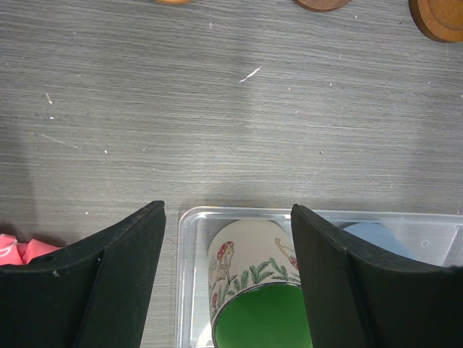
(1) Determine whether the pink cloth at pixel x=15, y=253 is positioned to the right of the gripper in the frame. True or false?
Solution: false
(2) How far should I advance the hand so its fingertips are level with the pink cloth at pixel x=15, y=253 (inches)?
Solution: 1.5 inches ahead.
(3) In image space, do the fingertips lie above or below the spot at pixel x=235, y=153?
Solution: The fingertips appear below the spot at pixel x=235, y=153 in the picture.
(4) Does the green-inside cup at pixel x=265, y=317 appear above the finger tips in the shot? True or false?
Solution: False.
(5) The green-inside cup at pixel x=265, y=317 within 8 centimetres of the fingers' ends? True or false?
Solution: false
